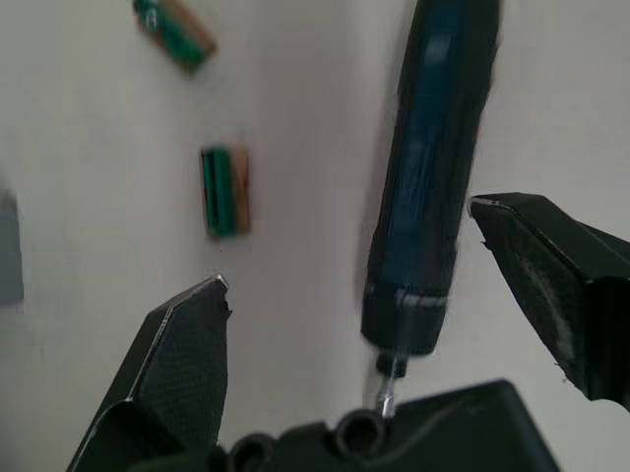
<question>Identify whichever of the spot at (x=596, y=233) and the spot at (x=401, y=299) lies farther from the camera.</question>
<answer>the spot at (x=401, y=299)</answer>
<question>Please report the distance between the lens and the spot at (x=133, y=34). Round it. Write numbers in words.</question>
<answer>twenty-one centimetres</answer>
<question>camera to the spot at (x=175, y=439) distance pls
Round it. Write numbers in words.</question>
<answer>seven centimetres</answer>
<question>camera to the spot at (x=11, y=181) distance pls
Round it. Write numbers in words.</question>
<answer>twenty-four centimetres</answer>
